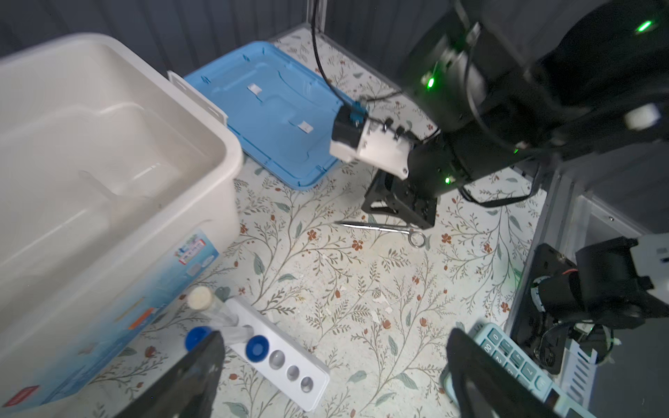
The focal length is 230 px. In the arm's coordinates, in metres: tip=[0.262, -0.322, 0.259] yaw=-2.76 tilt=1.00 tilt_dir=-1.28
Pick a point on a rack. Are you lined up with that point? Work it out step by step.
Rack: pixel (267, 327)
Spot straight below the gripper: (307, 352)
Offset right in the picture ≈ -0.047 m
Offset up in the picture ≈ 0.023 m
Picture right, in the arm's axes = (cos(yaw), sin(yaw)) = (cos(-2.76), sin(-2.76)) = (-0.928, -0.372)
Picture up, in the arm's axes = (-sin(yaw), cos(yaw)) = (0.372, -0.928)
Move = offset right × picture right + offset up × picture up = -0.047 × (-0.928, -0.372) + 0.023 × (0.372, -0.928) = (0.052, -0.004) m
Goal = tip + move = (0.262, -0.322) + (0.052, -0.004) = (0.314, -0.326) m
Distance to move = √(0.052² + (-0.004)²) = 0.052 m
Lined up (within 0.02 m)? 0.052 ≥ 0.02, so no
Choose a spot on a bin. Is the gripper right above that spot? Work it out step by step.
Bin: pixel (232, 152)
Spot straight below the gripper: (307, 352)
Offset right in the picture ≈ -0.083 m
Offset up in the picture ≈ 0.148 m
Picture right, in the arm's axes = (cos(yaw), sin(yaw)) = (cos(-2.76), sin(-2.76)) = (-0.928, -0.372)
Picture up, in the arm's axes = (-sin(yaw), cos(yaw)) = (0.372, -0.928)
Move = offset right × picture right + offset up × picture up = -0.083 × (-0.928, -0.372) + 0.148 × (0.372, -0.928) = (0.132, -0.106) m
Goal = tip + move = (0.262, -0.322) + (0.132, -0.106) = (0.394, -0.428) m
Distance to move = √(0.132² + (-0.106)²) = 0.169 m
Lined up (within 0.02 m)? 0.169 ≥ 0.02, so no
